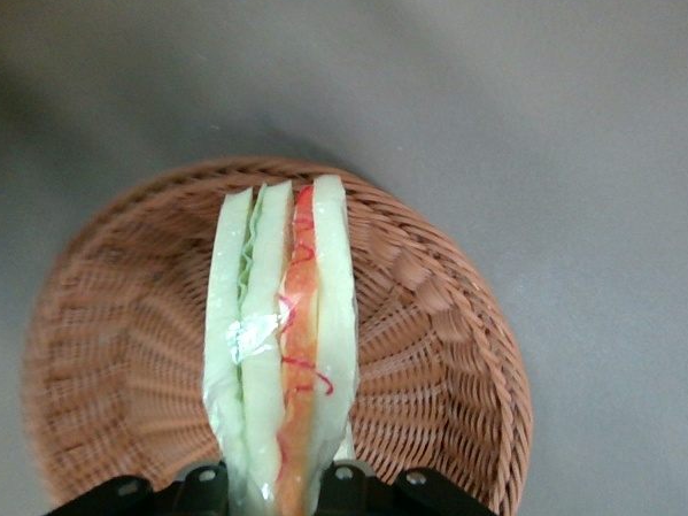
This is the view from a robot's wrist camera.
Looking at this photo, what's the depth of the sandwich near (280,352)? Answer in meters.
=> I'd say 0.121 meters.
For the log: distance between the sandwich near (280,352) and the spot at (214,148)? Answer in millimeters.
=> Roughly 198 millimeters.
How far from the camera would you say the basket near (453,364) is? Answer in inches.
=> Around 10.4 inches.
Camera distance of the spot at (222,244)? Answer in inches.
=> The depth is 5.5 inches.
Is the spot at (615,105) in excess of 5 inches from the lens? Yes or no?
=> Yes.
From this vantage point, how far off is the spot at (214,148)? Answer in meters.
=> Roughly 0.282 meters.
